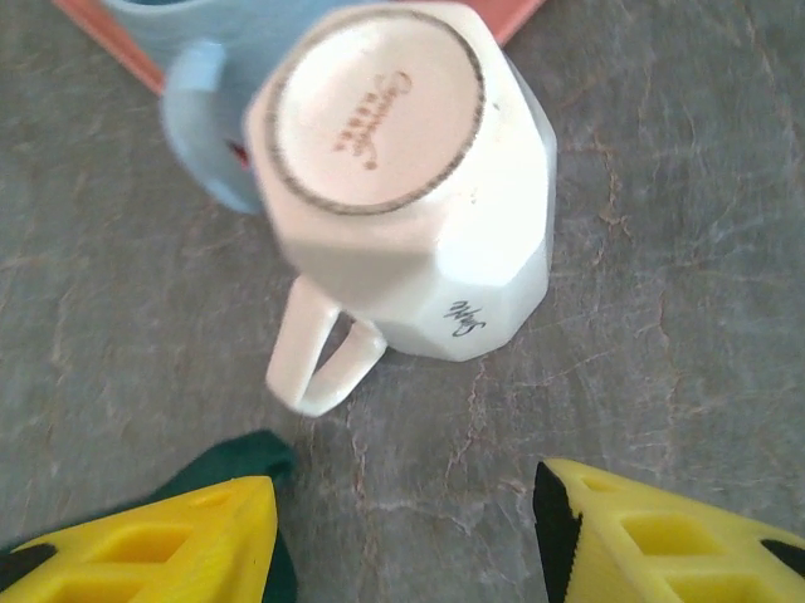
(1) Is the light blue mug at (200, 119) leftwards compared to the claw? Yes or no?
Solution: Yes
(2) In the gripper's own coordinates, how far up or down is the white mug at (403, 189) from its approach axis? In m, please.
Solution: Up by 0.050 m
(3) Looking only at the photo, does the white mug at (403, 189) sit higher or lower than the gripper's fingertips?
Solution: Higher
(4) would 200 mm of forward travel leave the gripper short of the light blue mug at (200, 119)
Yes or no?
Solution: No
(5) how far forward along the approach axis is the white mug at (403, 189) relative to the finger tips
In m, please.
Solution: Roughly 0.026 m
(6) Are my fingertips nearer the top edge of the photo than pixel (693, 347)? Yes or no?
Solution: No
